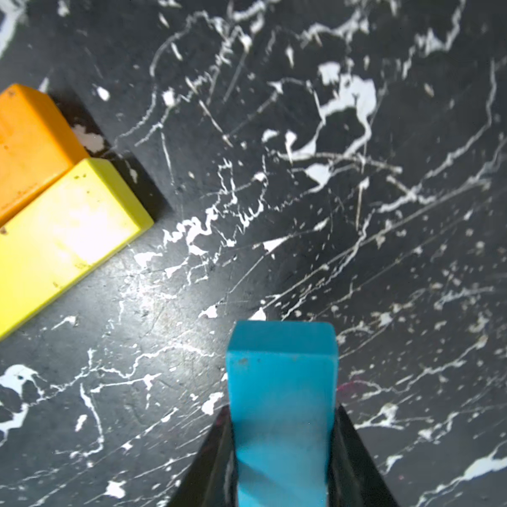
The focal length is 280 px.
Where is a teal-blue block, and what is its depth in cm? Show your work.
Location: (280, 356)
Edges: (231, 414), (333, 414)
Span in the image = 333 − 231 = 102 px
Actual span ≈ 2.8 cm
Depth = focal length × actual span ÷ span in the image = 280 × 2.8 ÷ 102 = 7.7 cm
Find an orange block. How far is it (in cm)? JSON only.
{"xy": [7, 154], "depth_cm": 9.9}
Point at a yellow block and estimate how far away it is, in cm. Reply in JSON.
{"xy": [86, 217], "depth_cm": 10.5}
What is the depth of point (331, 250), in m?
0.125
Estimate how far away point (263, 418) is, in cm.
7.6
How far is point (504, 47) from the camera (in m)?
0.107
